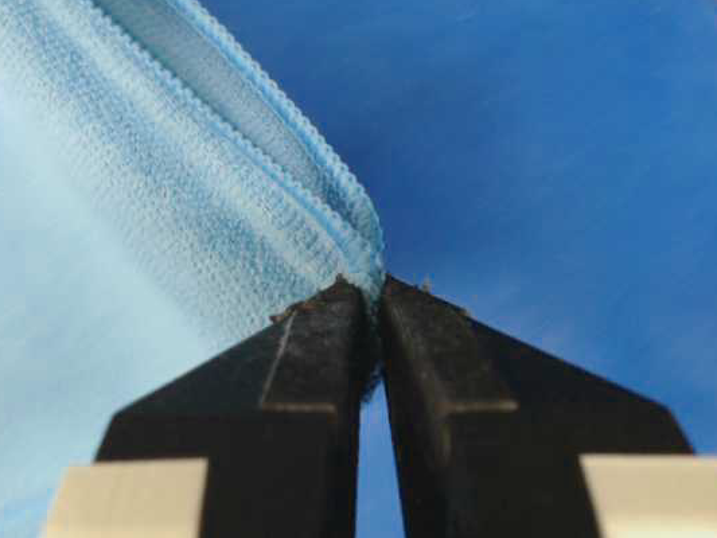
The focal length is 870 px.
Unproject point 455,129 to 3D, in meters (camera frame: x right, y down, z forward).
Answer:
(0.029, -0.042, 0.264)

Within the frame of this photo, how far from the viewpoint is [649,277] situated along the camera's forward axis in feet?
0.87

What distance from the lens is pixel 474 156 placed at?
26.4cm

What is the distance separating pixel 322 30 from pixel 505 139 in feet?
0.21

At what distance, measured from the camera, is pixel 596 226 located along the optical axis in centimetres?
26.6

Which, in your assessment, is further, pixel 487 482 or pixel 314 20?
pixel 314 20

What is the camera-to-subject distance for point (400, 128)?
0.26 metres

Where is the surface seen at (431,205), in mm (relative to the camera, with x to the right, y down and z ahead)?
(22, -19, 260)

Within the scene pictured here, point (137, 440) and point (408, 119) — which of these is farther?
point (408, 119)

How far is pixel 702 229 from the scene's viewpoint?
269 mm

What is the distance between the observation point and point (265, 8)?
0.26 metres

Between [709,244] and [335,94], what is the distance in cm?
12.3

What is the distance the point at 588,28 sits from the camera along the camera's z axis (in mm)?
272

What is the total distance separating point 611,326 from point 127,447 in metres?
0.21

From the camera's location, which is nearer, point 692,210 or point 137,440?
point 137,440

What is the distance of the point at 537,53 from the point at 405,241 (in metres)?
0.07

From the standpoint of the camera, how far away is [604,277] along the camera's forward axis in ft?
0.87

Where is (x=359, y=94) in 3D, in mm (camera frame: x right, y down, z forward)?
(0, -52, 261)

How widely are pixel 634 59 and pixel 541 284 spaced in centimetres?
7.7

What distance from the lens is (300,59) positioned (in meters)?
0.26
